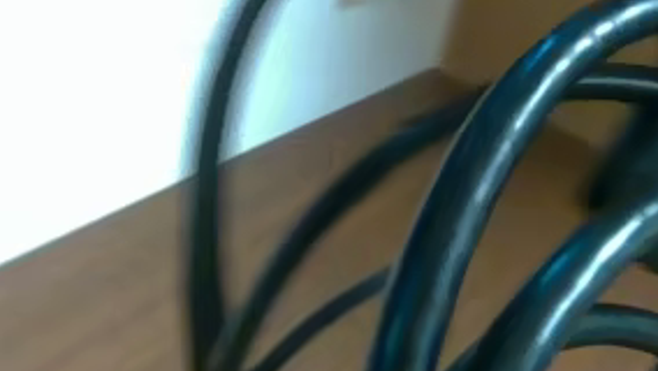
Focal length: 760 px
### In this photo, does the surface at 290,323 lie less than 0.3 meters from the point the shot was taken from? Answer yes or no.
no

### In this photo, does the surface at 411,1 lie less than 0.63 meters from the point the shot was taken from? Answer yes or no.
no

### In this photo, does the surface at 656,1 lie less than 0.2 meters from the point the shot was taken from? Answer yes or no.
yes

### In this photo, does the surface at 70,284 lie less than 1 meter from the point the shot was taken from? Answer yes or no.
yes

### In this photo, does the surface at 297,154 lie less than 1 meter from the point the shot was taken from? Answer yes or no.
yes

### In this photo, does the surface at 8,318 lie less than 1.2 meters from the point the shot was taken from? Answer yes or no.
yes

